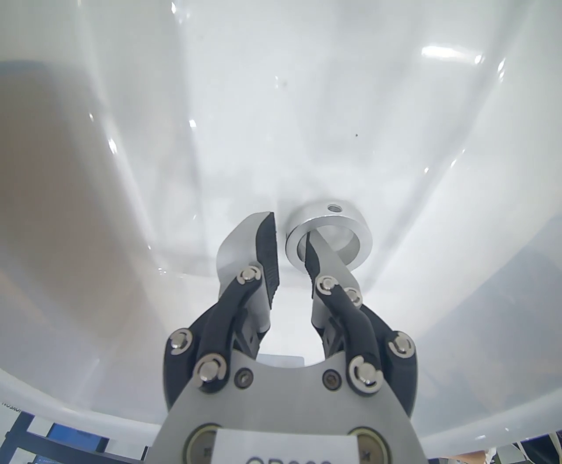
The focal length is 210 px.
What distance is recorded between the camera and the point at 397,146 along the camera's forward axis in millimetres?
102

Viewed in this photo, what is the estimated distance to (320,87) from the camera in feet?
0.289

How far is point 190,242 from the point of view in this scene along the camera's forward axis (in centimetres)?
15.0

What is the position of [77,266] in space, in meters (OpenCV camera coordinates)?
(-0.096, 0.015, 0.096)

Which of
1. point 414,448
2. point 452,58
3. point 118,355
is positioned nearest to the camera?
point 414,448

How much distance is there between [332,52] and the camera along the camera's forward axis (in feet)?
0.262

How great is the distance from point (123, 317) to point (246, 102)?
14.1 centimetres

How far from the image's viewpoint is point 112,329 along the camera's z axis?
0.383ft

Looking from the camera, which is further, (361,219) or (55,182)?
(361,219)

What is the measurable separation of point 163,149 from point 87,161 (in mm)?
35

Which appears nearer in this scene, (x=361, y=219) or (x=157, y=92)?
(x=157, y=92)

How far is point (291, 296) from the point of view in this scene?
18.0cm

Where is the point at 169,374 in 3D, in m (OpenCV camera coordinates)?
(-0.035, 0.045, 0.066)

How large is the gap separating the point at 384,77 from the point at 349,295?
0.093m

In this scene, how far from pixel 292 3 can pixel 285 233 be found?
0.105 m

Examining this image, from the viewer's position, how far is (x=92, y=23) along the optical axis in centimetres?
7.3

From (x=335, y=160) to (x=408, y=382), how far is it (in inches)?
3.79

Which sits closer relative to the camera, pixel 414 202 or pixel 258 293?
pixel 258 293

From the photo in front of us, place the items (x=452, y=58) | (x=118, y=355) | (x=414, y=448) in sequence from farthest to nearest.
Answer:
1. (x=118, y=355)
2. (x=452, y=58)
3. (x=414, y=448)

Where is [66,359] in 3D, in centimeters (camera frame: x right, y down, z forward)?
(-10.0, 5.9, 9.1)

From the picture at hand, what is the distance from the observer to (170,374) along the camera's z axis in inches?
2.58

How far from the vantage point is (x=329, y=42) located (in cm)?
7.8
